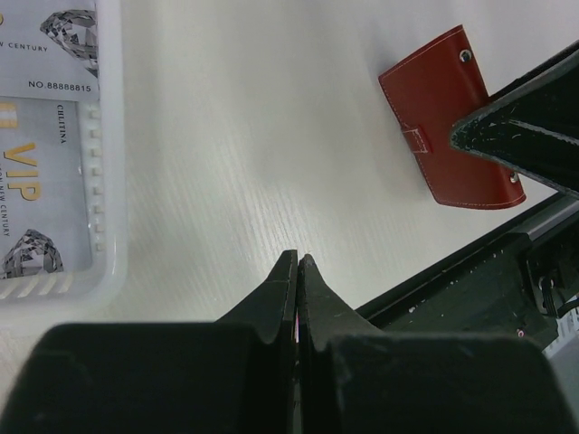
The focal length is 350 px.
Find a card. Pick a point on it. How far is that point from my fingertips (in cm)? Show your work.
Where the fingertips would meet: at (296, 263), depth ≈ 14.9 cm
Card: at (45, 239), depth ≈ 17.1 cm
Forward = object depth - fingertip depth = 17.1 - 14.9 = 2.2 cm
Right of the fingertips ≈ -12.2 cm
Down from the fingertips ≈ -0.9 cm
Straight-line distance = √(forward² + right² + down²) = √(2.2² + (-12.2)² + (-0.9)²) = 12.4 cm
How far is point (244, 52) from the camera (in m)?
0.212
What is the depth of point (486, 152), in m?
0.190
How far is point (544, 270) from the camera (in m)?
0.324
